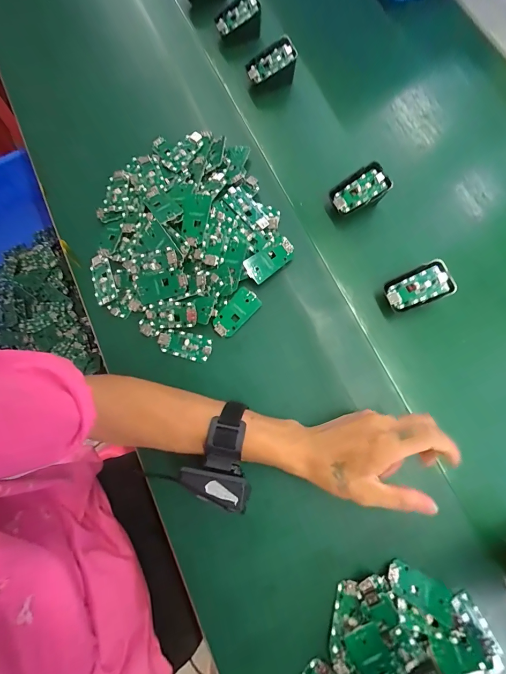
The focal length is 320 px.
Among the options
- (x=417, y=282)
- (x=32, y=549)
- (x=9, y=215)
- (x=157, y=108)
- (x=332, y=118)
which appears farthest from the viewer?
(x=9, y=215)

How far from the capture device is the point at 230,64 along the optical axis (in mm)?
525

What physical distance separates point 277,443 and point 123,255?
11.65 inches

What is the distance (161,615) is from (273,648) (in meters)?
0.20

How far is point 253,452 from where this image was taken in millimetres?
309

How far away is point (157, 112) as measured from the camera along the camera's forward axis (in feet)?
1.52

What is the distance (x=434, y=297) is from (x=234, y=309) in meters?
0.23

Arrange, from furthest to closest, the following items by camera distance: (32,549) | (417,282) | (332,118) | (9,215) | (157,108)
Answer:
1. (9,215)
2. (332,118)
3. (157,108)
4. (417,282)
5. (32,549)

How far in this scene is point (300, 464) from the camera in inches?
11.76

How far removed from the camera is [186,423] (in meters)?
0.31

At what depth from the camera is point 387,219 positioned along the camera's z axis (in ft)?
2.92

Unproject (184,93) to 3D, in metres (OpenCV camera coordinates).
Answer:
(-0.095, -0.337, 0.438)

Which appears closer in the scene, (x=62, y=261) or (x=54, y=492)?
(x=54, y=492)

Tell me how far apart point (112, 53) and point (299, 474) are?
43.8 centimetres

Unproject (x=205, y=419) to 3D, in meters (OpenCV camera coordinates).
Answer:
(-0.047, 0.081, 0.311)

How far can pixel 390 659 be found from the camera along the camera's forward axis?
0.29 metres

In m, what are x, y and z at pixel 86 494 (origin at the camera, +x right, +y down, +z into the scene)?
(-0.216, 0.205, 0.411)

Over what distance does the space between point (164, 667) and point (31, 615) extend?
0.796 ft

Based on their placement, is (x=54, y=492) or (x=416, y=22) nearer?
(x=54, y=492)

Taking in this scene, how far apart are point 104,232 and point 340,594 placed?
19.63 inches

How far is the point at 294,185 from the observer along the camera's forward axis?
66.9 cm

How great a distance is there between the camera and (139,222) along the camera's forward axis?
0.39 m
